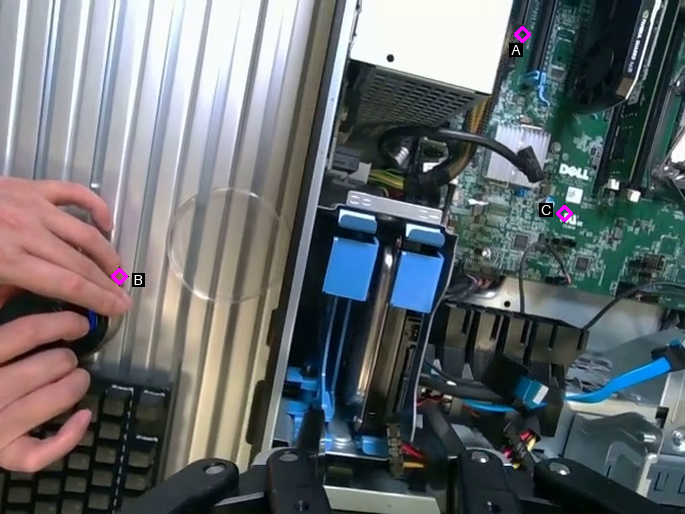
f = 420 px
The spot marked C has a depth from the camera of 34.7 cm.
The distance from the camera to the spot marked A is 24.7 cm.
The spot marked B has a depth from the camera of 31.7 cm.
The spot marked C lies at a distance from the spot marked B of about 35.8 cm.
